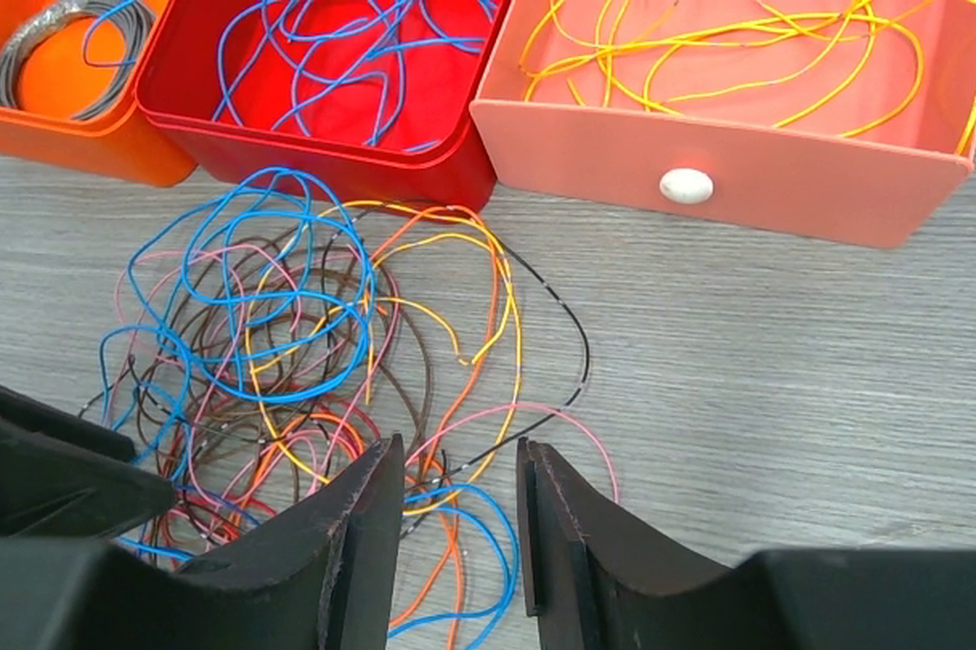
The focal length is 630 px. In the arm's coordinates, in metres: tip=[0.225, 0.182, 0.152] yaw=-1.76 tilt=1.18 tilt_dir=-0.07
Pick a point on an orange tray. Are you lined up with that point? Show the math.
Orange tray: at (119, 143)
Where the gripper would land if lowered straight down: (551, 510)
Offset right in the picture ≈ -0.219 m
Offset up in the picture ≈ 0.193 m
Picture right, in the arm's axes = (cos(yaw), sin(yaw)) = (cos(-1.76), sin(-1.76)) = (-0.188, -0.982)
Picture up, in the arm's axes = (-sin(yaw), cos(yaw)) = (0.982, -0.188)
Move = offset right × picture right + offset up × picture up = -0.219 × (-0.188, -0.982) + 0.193 × (0.982, -0.188) = (0.231, 0.179) m
New position = tip + move = (0.225, 0.182) + (0.231, 0.179) = (0.456, 0.361) m
Length of the move = √(0.231² + 0.179²) = 0.292 m
Lined up (within 0.02 m)? 0.292 ≥ 0.02, so no
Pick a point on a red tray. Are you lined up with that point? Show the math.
Red tray: at (178, 89)
Where the gripper would land if lowered straight down: (551, 510)
Offset right in the picture ≈ -0.191 m
Offset up in the picture ≈ 0.226 m
Picture right, in the arm's axes = (cos(yaw), sin(yaw)) = (cos(-1.76), sin(-1.76)) = (-0.188, -0.982)
Picture up, in the arm's axes = (-sin(yaw), cos(yaw)) = (0.982, -0.188)
Move = offset right × picture right + offset up × picture up = -0.191 × (-0.188, -0.982) + 0.226 × (0.982, -0.188) = (0.258, 0.145) m
New position = tip + move = (0.225, 0.182) + (0.258, 0.145) = (0.483, 0.327) m
Length of the move = √(0.258² + 0.145²) = 0.296 m
Lined up (within 0.02 m)? 0.296 ≥ 0.02, so no
